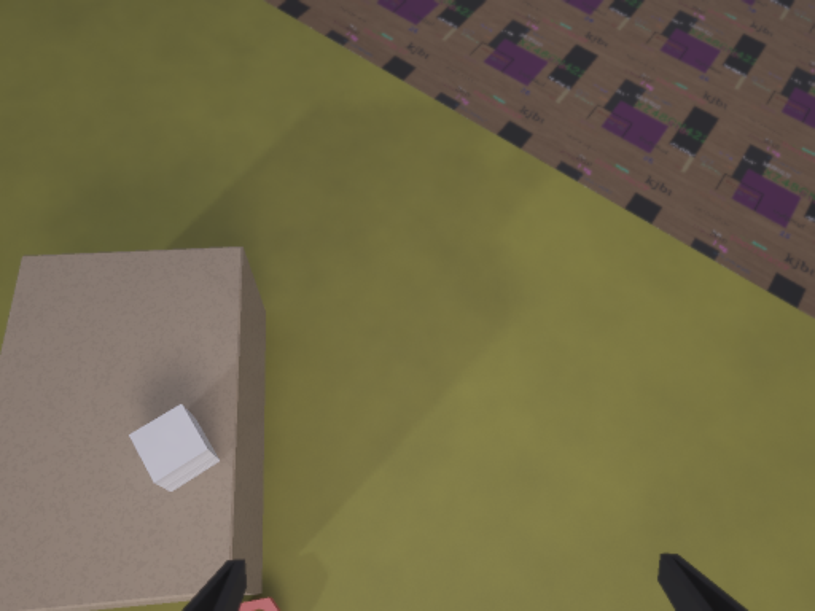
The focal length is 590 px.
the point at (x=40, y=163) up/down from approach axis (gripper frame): 0.073 m up
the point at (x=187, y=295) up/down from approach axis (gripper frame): 0.020 m up
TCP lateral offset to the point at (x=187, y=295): 0.095 m to the left
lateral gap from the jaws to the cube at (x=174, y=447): 0.084 m to the left
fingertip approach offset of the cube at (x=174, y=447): 0.089 m
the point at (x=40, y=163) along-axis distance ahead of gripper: 0.268 m
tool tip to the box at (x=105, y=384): 0.170 m
